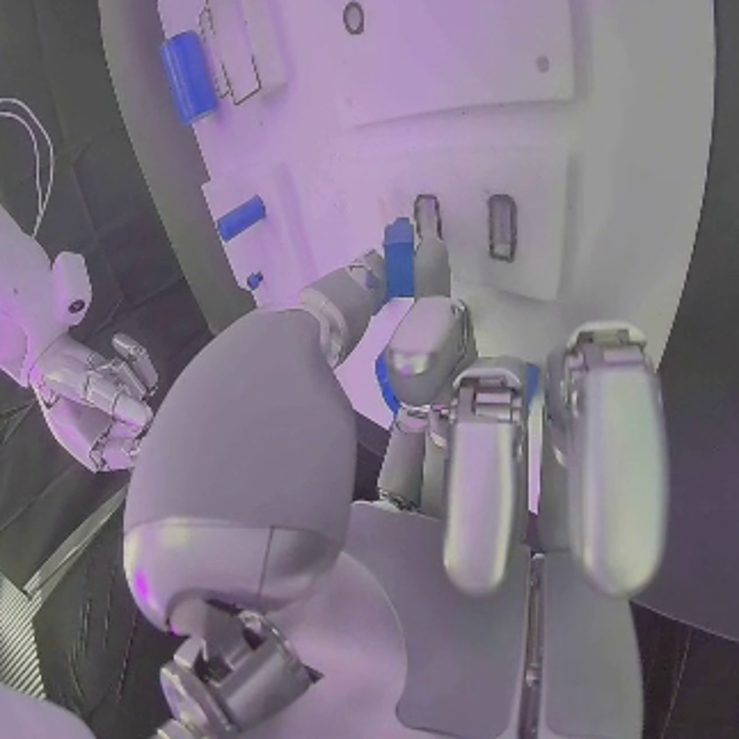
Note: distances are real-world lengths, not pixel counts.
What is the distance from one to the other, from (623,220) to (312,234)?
0.20 metres

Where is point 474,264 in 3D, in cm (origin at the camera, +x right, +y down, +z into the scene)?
(5.0, -4.0, 13.9)

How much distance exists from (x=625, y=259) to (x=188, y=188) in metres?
0.47

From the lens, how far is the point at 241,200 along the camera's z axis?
9.77 inches

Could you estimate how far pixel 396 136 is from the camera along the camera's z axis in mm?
131

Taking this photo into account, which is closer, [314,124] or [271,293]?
[314,124]

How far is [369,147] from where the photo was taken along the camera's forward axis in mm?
145

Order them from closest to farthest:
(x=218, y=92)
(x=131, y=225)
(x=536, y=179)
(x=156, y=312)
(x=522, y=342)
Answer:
1. (x=536, y=179)
2. (x=522, y=342)
3. (x=218, y=92)
4. (x=131, y=225)
5. (x=156, y=312)

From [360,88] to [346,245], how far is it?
0.09m

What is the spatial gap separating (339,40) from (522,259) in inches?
4.73

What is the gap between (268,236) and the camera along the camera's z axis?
247 millimetres

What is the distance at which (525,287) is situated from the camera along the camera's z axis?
0.415 ft

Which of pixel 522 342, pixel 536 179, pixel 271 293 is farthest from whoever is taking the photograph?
pixel 271 293

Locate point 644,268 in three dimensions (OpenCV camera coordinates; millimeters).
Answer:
(108, -29, 90)

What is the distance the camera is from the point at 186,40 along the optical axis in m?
0.16

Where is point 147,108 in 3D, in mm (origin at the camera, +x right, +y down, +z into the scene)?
(-334, -303, 323)

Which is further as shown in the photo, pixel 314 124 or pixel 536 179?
pixel 314 124

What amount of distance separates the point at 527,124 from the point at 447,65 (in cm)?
3.6

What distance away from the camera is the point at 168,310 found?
107.7 centimetres

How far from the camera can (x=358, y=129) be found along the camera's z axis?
143 millimetres

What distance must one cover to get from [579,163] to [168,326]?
4.435 ft

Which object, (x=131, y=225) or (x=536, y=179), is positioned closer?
(x=536, y=179)

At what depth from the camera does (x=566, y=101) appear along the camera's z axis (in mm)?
79
